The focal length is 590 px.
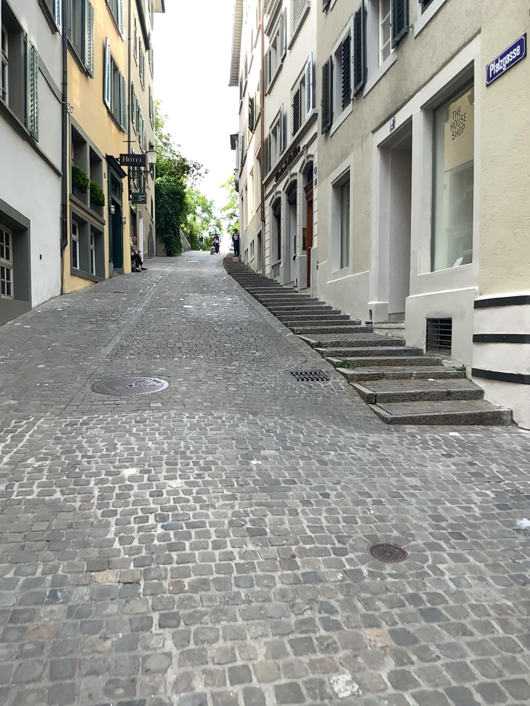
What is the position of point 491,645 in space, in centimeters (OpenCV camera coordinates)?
(84, 111, 216)

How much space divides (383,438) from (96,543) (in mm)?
2531

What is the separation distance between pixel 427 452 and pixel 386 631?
2280 mm

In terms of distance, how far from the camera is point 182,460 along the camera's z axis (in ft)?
12.5

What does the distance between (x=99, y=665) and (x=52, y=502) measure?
1.36 meters

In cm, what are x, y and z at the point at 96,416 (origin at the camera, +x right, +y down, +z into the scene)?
(-130, 55, 454)

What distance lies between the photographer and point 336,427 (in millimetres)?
4762

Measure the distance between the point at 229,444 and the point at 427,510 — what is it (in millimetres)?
1478

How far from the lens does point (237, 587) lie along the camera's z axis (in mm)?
2457

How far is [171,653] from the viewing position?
2.04m

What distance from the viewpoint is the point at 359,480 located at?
12.1ft

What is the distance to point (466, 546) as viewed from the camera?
2.93 m

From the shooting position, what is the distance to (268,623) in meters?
2.23

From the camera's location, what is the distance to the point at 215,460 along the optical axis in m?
3.86

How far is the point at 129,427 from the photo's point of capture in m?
4.36

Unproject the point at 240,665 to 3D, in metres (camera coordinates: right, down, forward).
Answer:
(-0.08, 1.09, 2.00)

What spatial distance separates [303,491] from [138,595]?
1337mm

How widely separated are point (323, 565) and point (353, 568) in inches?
5.4
